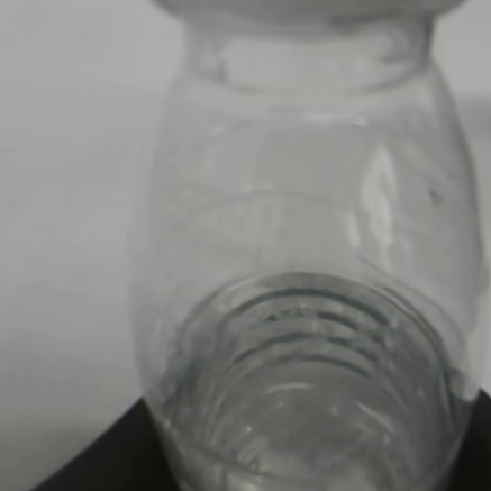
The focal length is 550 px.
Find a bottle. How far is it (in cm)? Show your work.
Pixel: (309, 275)
Edge pixels: (133, 269), (485, 269)
Size in the image = 485 - 133 = 352 px
True size ≈ 15.7 cm
Depth = focal length * true size / size in the image = 550 * 15.7 / 352 = 24.5 cm
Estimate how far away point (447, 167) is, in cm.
30.0
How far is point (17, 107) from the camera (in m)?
0.359
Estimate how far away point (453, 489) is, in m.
0.105
